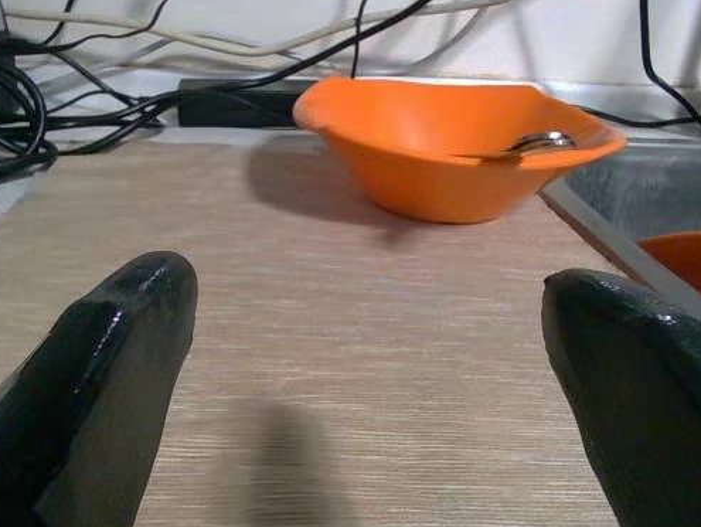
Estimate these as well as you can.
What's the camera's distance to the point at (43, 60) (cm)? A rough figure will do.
Around 49 cm
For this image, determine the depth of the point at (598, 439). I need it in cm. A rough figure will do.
Around 9 cm
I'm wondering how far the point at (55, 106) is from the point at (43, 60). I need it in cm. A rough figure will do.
Around 5 cm
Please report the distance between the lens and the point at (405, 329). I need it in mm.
Around 239 mm
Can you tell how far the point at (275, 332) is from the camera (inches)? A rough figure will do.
Around 9 in
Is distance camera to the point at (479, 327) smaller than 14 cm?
No
